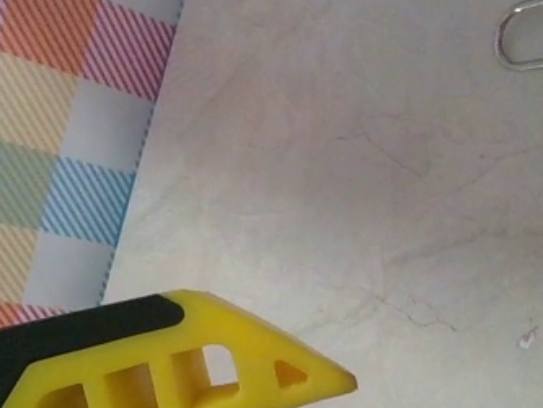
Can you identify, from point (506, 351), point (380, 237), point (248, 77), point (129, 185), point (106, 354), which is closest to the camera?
point (106, 354)

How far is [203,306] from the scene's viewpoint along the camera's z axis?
0.350ft

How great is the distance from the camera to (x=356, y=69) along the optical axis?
1.328ft

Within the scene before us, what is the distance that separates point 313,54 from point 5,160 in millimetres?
389

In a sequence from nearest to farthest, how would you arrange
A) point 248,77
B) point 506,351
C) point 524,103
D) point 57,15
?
point 506,351
point 524,103
point 248,77
point 57,15

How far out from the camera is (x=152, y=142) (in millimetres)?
680

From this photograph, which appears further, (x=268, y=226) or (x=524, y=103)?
(x=268, y=226)

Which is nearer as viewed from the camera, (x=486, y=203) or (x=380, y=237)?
(x=486, y=203)

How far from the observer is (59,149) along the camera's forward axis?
702mm

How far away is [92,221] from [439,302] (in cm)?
51.6

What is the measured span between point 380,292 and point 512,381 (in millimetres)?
92

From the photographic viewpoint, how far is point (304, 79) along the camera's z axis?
453 mm

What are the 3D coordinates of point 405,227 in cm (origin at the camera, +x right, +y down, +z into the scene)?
(7.0, 1.3, 33.6)

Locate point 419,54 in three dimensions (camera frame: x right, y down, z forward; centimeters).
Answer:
(8.1, -8.1, 35.8)

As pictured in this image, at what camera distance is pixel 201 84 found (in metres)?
0.603

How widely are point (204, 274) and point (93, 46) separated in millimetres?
326

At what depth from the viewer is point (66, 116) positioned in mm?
700

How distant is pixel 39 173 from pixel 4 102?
0.082m

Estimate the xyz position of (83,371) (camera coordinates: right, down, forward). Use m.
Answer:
(-0.030, 0.026, 0.099)

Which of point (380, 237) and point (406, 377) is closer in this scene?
point (406, 377)

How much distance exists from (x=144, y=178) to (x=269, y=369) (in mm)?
588

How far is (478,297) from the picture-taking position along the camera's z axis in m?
0.287

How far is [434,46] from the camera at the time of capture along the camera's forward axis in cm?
35.0
